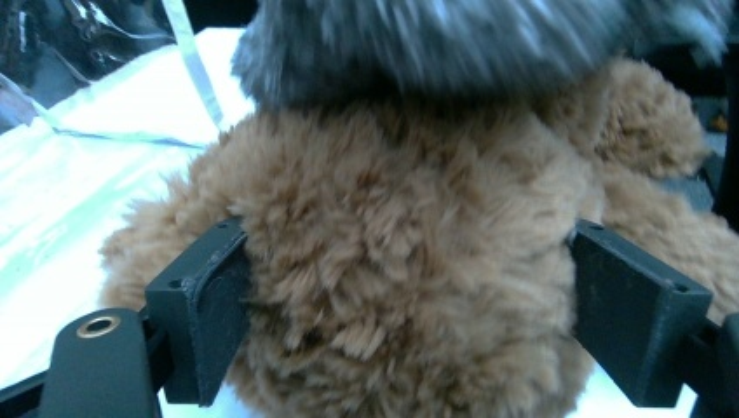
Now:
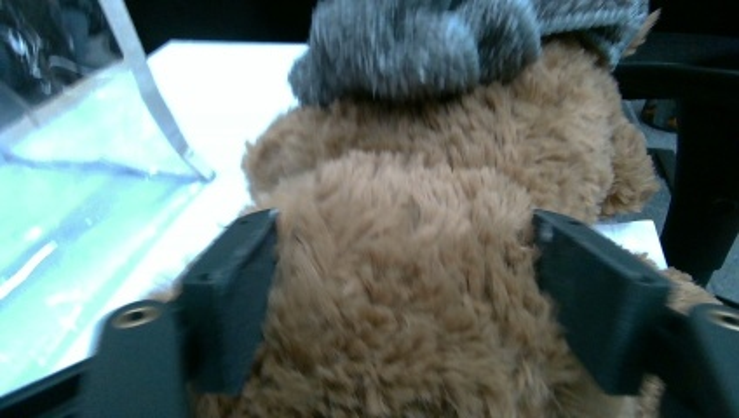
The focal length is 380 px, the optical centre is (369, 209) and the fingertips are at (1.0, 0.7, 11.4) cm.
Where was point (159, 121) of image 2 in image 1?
[199, 89]
